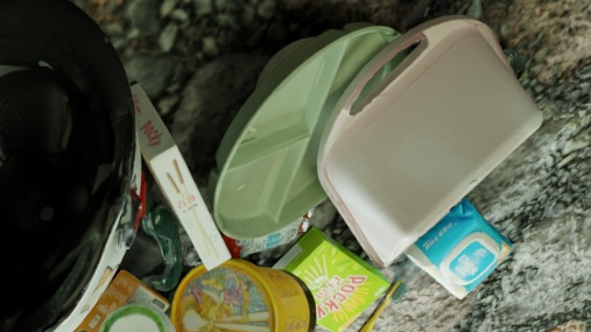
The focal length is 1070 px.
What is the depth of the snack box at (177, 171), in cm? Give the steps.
Edges: (130, 86), (220, 265)
Physical size ≈ 16.8 cm
Size in the image = sqrt((220 - 130)^2 + (265 - 86)^2) = 200 px
Distance = focal length * physical size / size in the image = 1070 * 16.8 / 200 = 89.9 cm
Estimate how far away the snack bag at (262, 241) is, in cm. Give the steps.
Edges: (228, 246), (311, 225)
Physical size ≈ 8.4 cm
Size in the image = sqrt((311 - 228)^2 + (246 - 225)^2) = 86 px
Distance = focal length * physical size / size in the image = 1070 * 8.4 / 86 = 104.5 cm
